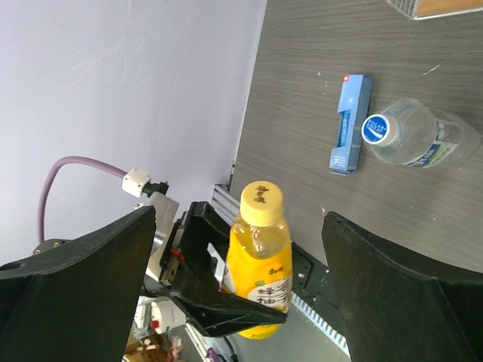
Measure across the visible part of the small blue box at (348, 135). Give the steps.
Real size ≈ 16.7 cm
Endpoints: (343, 174), (358, 74)
Apparent size = √((358 − 343)² + (174 − 74)²) = 101 px
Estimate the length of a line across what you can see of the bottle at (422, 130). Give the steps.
Real size ≈ 6.2 cm
Endpoints: (408, 166), (431, 108)
Apparent size = √((431 − 408)² + (166 − 108)²) = 62 px
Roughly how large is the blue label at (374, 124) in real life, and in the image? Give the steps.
Real size ≈ 2.6 cm
Endpoints: (374, 115), (374, 142)
Apparent size = 142 − 115 = 27 px
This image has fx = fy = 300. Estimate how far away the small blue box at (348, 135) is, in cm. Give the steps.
Distance from the camera = focal length × real size ÷ apparent size = 300 × 16.7 ÷ 101 = 49.6 cm
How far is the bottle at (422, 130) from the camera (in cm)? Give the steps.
Distance from the camera = focal length × real size ÷ apparent size = 300 × 6.2 ÷ 62 = 30.0 cm
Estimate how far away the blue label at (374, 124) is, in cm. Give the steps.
Distance from the camera = focal length × real size ÷ apparent size = 300 × 2.6 ÷ 27 = 28.9 cm
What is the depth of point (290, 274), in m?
0.26
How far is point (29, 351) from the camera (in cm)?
6.7
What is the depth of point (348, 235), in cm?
11.1
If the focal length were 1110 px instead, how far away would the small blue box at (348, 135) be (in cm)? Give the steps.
Distance from the camera = focal length × real size ÷ apparent size = 1110 × 16.7 ÷ 101 = 183.5 cm
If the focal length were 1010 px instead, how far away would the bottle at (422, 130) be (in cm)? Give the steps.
Distance from the camera = focal length × real size ÷ apparent size = 1010 × 6.2 ÷ 62 = 101.0 cm
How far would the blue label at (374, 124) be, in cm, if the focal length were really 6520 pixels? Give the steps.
Distance from the camera = focal length × real size ÷ apparent size = 6520 × 2.6 ÷ 27 = 627.9 cm
